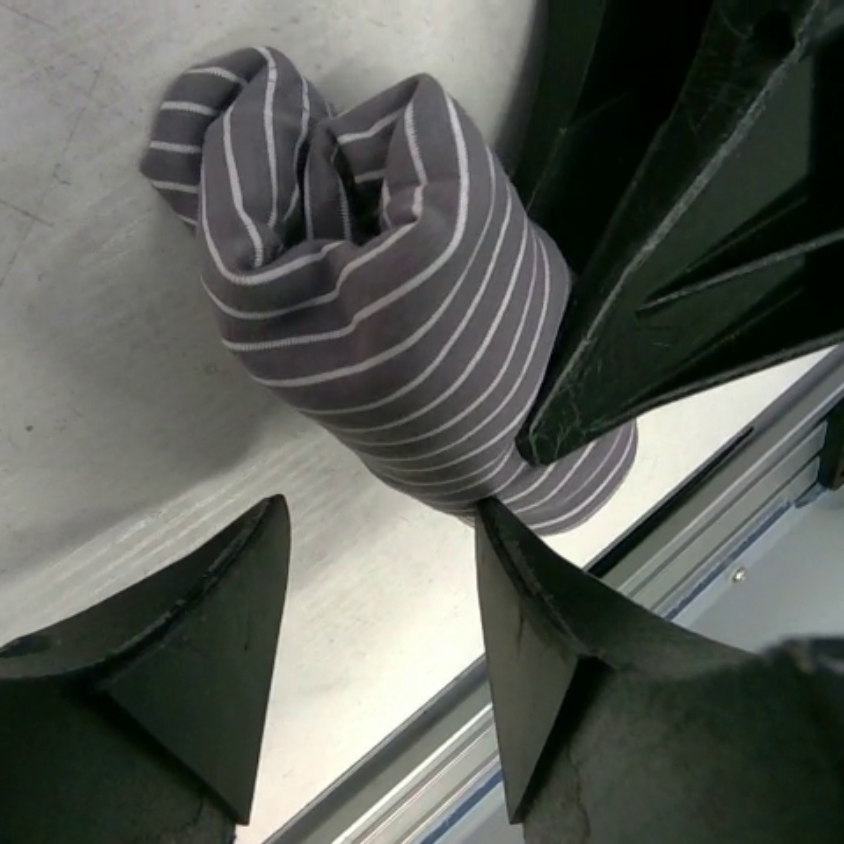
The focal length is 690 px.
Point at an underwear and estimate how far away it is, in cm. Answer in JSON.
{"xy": [377, 301], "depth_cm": 10.9}
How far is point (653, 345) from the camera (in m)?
0.14
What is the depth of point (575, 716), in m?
0.06
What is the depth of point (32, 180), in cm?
11.4
